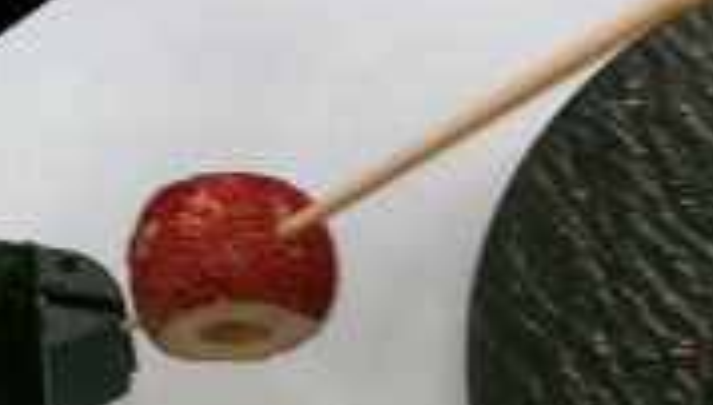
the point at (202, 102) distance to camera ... 34.1 centimetres.
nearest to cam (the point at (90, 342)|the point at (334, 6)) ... The point at (90, 342).
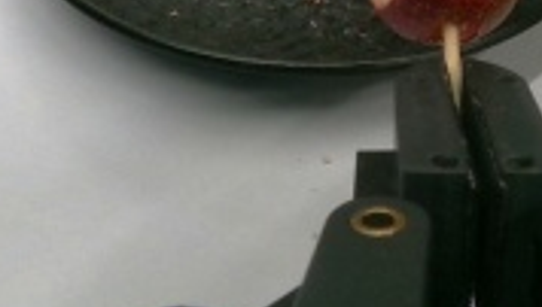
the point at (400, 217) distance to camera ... 7.2 centimetres.
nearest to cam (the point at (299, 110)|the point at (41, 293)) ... The point at (41, 293).
